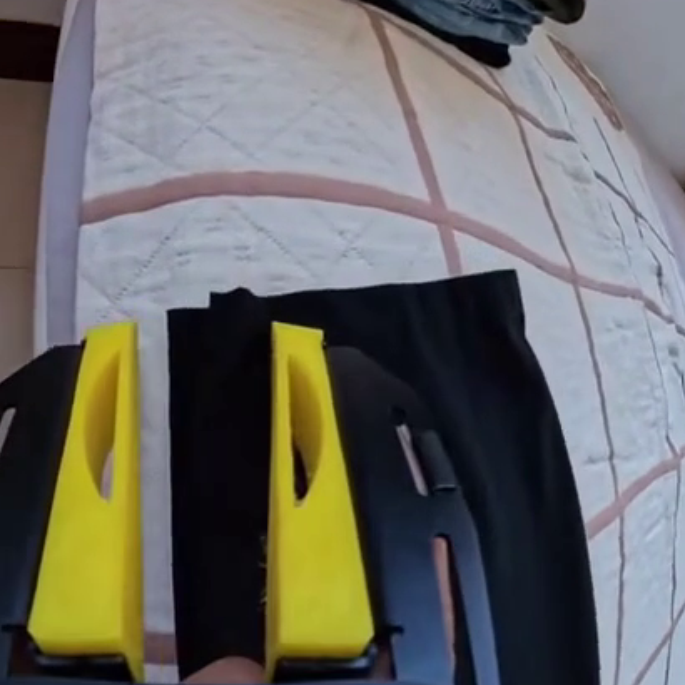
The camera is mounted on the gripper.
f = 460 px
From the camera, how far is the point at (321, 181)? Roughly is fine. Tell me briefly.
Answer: 0.26 metres or so.
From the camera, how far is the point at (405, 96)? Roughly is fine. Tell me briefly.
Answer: 0.34 metres or so.
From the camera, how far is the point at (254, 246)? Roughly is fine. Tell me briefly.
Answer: 0.23 metres or so.
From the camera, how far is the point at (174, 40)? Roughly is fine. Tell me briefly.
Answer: 0.26 metres or so.
